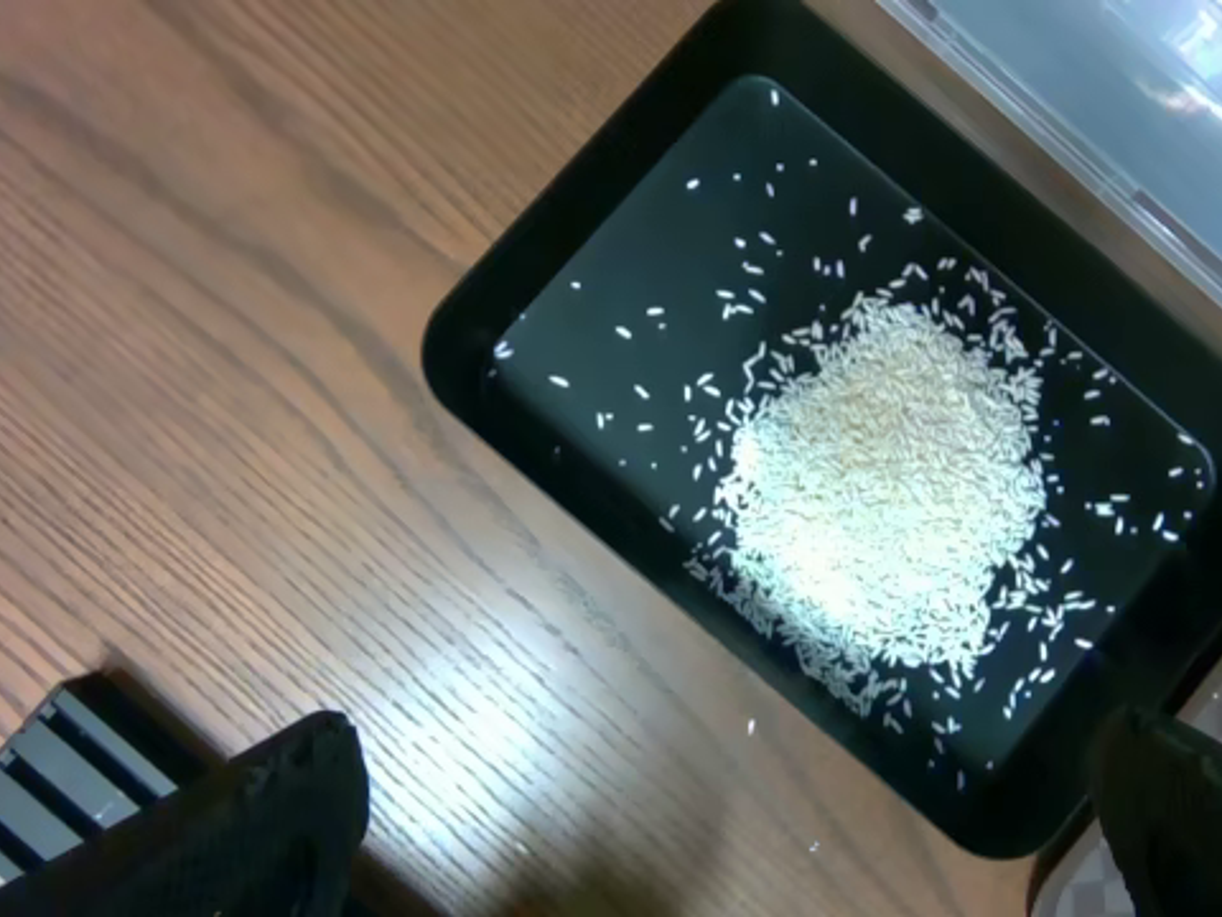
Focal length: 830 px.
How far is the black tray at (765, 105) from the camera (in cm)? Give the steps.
True size ~ 19.3 cm
Edges: (706, 625), (1055, 217)
Apparent size = sqrt((1055 - 706)**2 + (625 - 217)**2) = 537 px
Depth = focal length * true size / apparent size = 830 * 19.3 / 537 = 29.8 cm
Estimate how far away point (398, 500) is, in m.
0.31
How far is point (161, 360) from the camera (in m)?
0.31
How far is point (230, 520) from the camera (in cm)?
30.4
